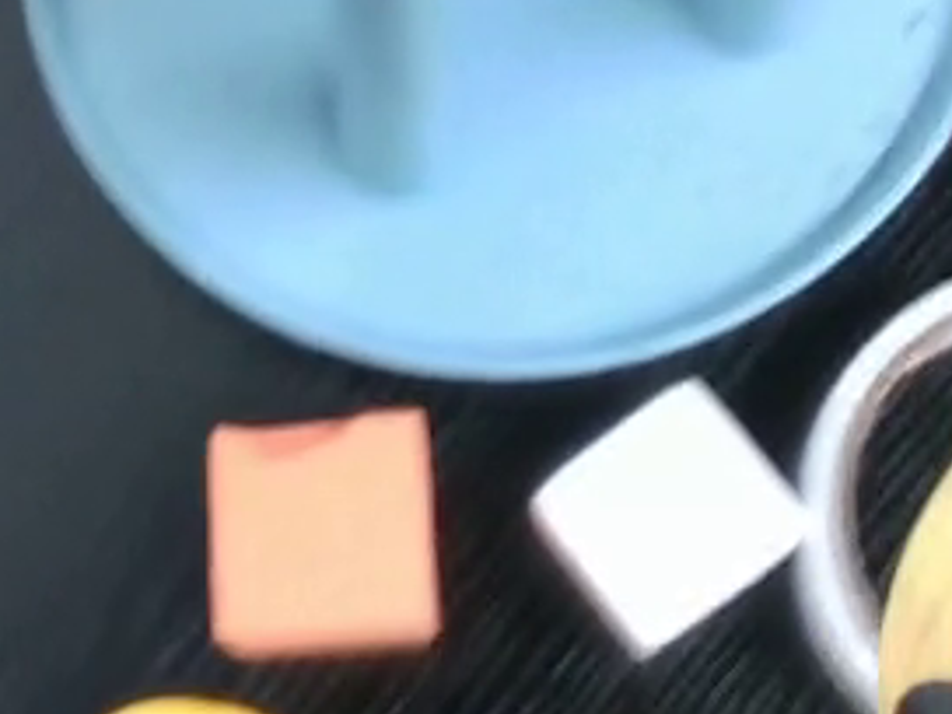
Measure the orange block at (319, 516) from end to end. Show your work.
Physical size ≈ 3.7 cm
Opposite edges: (314, 426), (328, 653)
Size in pixels = √((328 - 314)² + (653 - 426)²) = 227 px
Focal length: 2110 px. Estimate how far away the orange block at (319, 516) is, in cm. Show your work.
Distance from the camera = focal length × physical size / size in pixels = 2110 × 3.7 / 227 = 34.4 cm
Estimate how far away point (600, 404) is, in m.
0.381
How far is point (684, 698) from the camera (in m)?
0.367
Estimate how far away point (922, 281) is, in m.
0.377
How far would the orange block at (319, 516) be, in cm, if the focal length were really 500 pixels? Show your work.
Distance from the camera = focal length × physical size / size in pixels = 500 × 3.7 / 227 = 8.1 cm
